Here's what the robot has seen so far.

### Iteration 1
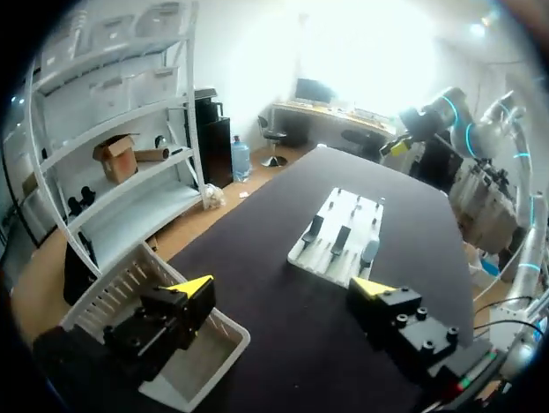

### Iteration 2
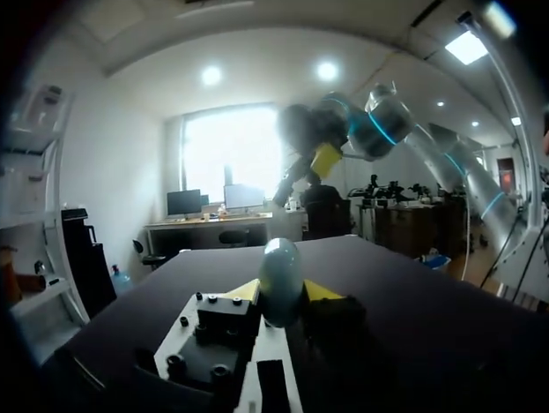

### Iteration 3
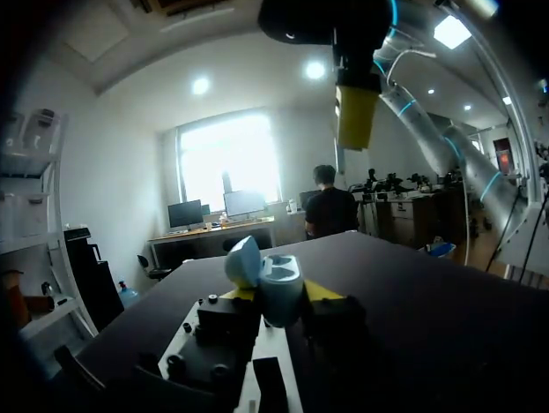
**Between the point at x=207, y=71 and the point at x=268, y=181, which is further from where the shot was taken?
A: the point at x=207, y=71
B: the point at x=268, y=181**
B

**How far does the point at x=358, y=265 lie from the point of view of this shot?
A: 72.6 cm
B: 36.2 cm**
B

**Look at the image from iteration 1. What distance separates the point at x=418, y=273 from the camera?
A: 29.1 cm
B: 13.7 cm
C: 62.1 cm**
A

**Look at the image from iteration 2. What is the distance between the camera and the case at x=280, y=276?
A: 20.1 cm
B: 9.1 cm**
B

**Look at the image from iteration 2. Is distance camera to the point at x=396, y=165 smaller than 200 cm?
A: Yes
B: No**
B

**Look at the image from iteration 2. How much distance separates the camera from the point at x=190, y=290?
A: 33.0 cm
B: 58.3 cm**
A

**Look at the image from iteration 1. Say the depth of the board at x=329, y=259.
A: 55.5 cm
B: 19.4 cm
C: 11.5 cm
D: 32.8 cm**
D

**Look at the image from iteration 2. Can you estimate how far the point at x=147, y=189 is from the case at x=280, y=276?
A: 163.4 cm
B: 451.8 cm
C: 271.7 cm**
C

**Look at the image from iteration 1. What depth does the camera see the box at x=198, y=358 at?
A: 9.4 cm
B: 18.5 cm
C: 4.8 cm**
B

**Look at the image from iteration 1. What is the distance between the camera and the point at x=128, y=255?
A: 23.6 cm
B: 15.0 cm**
A

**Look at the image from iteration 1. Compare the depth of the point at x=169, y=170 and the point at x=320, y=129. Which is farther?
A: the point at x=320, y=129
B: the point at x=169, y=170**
A

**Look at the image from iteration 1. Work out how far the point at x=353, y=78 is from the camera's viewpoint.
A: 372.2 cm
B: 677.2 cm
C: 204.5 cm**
C

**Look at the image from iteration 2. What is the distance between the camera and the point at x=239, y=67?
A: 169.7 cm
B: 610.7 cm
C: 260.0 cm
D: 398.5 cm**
A

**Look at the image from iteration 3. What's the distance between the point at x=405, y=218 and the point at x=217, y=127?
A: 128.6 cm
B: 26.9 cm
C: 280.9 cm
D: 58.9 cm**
C

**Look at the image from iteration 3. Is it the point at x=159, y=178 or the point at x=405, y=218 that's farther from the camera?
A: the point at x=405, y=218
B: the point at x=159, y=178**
B

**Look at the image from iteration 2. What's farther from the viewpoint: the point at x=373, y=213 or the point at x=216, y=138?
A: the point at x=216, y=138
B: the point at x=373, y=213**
A

